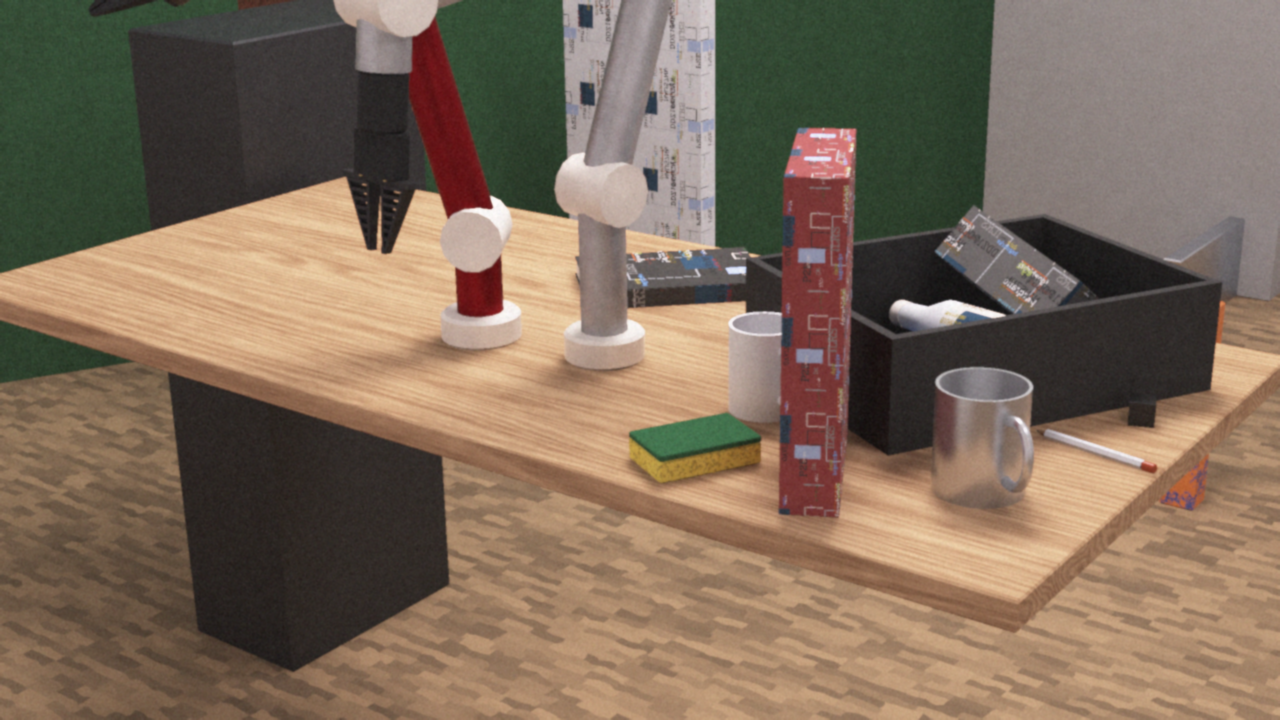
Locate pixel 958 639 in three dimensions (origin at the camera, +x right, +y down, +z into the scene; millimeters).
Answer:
(565, 496, 3034)

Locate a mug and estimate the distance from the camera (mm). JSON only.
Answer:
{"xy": [755, 366], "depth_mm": 1729}

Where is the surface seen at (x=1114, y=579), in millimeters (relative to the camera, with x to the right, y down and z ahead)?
(898, 415, 3238)

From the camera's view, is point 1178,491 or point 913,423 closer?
point 913,423

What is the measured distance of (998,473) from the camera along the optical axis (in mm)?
1537

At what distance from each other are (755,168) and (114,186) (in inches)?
73.03

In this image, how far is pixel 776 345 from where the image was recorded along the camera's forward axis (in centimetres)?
172.0

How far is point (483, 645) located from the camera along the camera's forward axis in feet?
9.97

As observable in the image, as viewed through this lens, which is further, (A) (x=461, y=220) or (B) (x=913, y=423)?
(A) (x=461, y=220)

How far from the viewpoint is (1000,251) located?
186.7cm

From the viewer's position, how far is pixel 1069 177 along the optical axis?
16.495 ft

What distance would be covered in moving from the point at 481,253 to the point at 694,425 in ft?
1.29

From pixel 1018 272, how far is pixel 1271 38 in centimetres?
311.1

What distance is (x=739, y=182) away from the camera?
509.3 cm

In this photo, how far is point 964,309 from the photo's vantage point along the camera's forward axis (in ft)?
5.96

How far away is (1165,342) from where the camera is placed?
5.800 ft

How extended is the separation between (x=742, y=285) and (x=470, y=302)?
0.35m

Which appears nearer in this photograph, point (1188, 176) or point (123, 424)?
point (123, 424)
